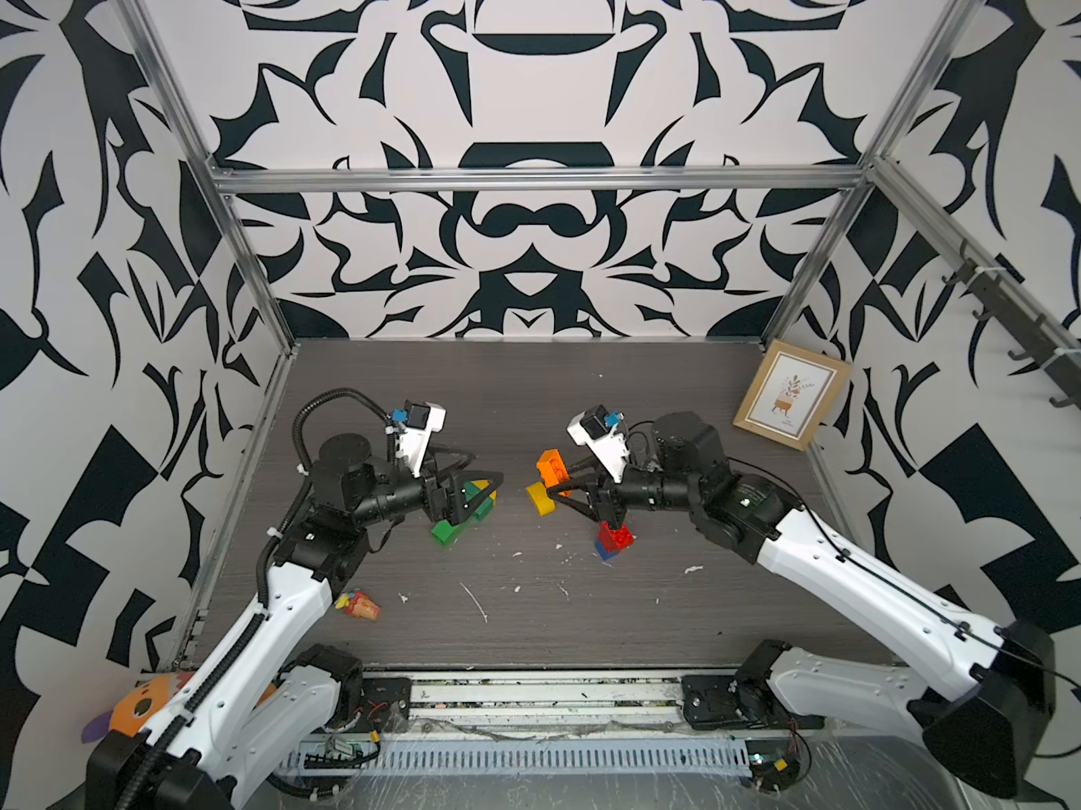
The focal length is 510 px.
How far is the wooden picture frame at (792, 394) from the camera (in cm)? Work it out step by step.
Physical size ≈ 18.7 cm
Edges: (775, 438), (809, 351)
Size in the image = sqrt((809 - 775)^2 + (438 - 351)^2) = 93 px
Distance = focal length * physical size / size in the image = 510 * 18.7 / 93 = 102.5 cm
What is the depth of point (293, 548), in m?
0.551
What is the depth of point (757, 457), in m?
1.064
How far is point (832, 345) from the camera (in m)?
1.048
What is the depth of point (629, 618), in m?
0.837
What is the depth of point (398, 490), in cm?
62.9
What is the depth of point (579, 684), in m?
0.787
